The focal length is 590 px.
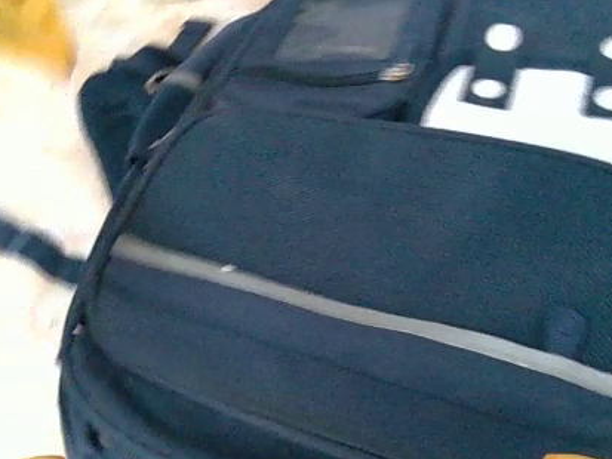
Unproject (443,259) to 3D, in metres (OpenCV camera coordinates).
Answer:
(0.058, 0.013, 0.245)

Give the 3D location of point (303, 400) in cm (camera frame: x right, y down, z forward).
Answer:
(-0.1, 6.5, 21.6)

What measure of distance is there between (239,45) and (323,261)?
20.3cm

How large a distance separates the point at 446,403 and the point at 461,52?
208 mm

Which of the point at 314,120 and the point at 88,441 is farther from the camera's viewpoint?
the point at 314,120

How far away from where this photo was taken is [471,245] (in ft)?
0.810

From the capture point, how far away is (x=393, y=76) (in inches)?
13.21

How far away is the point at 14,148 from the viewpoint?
1.503 feet

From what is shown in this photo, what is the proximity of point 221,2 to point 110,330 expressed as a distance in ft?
1.275

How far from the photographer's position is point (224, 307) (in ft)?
0.804

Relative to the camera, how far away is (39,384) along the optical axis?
1.104 ft

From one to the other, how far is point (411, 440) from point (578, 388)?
6.3 centimetres

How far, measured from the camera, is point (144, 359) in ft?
0.777

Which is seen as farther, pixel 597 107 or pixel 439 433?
pixel 597 107

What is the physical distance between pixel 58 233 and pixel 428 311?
0.281 meters

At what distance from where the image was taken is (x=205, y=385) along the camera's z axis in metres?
0.225

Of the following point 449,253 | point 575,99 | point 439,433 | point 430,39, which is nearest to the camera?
point 439,433

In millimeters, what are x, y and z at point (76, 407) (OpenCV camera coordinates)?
(-93, 72, 230)

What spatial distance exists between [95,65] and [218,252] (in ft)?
1.058

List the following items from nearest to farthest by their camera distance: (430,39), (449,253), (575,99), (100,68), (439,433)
(439,433) → (449,253) → (575,99) → (430,39) → (100,68)

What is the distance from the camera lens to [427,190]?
0.267 meters

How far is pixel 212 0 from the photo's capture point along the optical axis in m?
0.547
